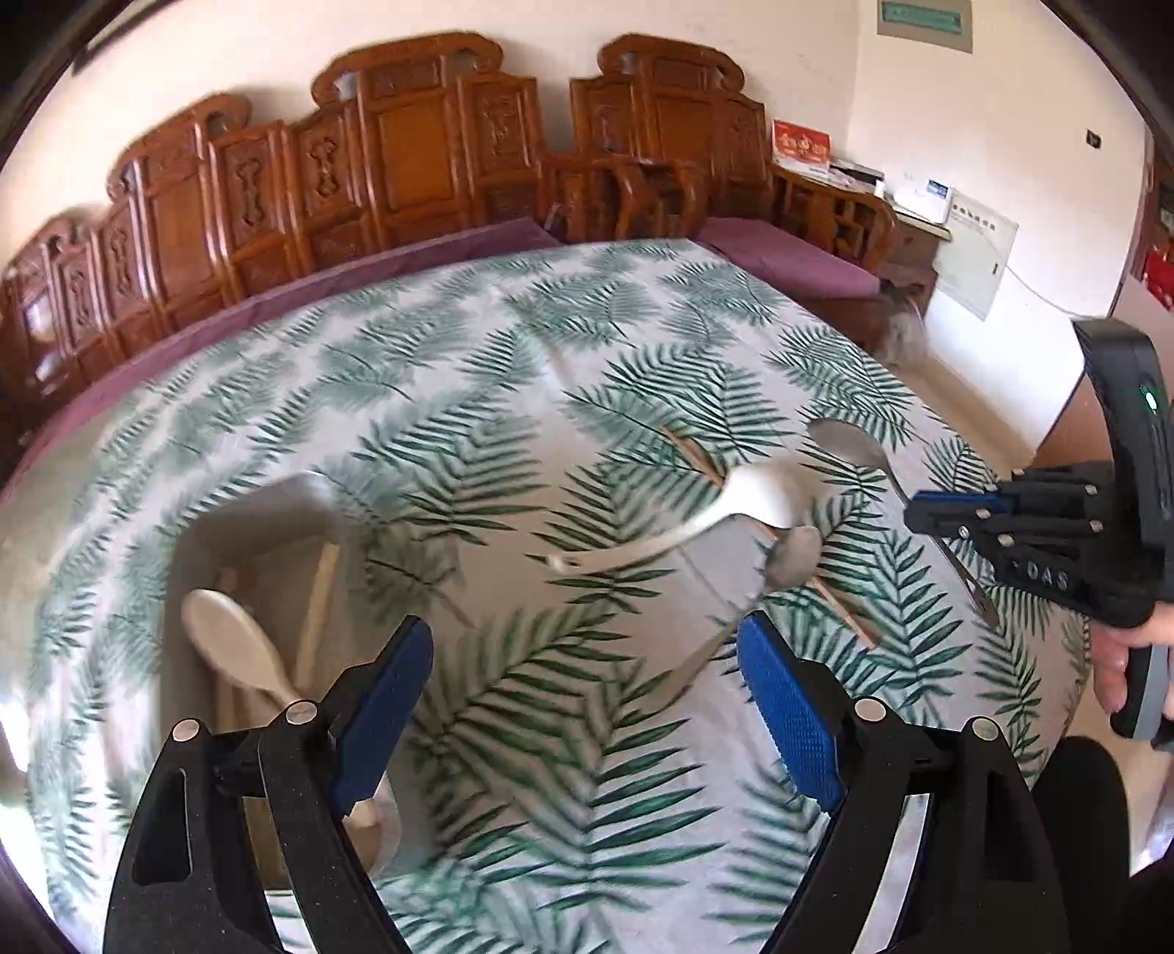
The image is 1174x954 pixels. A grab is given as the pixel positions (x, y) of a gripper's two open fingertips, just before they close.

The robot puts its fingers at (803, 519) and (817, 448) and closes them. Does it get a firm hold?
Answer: No

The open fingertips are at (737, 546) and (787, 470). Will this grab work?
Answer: Yes

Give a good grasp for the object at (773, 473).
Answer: [[735, 550], [797, 472]]

